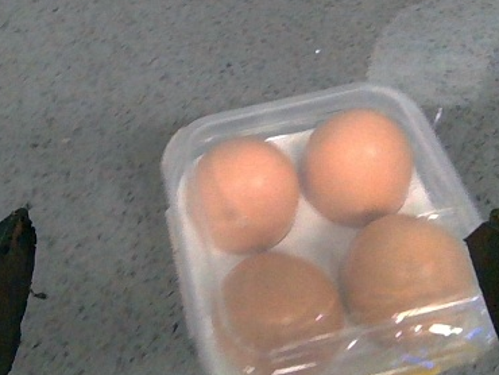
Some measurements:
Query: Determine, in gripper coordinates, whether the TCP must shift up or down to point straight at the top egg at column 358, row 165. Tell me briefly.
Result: Go down.
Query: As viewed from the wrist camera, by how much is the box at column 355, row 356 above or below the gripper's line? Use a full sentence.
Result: In the tool frame, the box's up/down displacement from the approach line is 8.0 cm down.
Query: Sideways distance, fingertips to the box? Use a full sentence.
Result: The left/right gap between the gripper fingers and the box measures 3.9 cm right.
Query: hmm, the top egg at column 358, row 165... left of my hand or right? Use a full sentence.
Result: In the photo, the top egg at column 358, row 165 is found to the right of the gripper.
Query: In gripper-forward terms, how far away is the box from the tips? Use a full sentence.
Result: Only counting the approach direction, the box is forward of the fingertip plane by 3.0 cm.
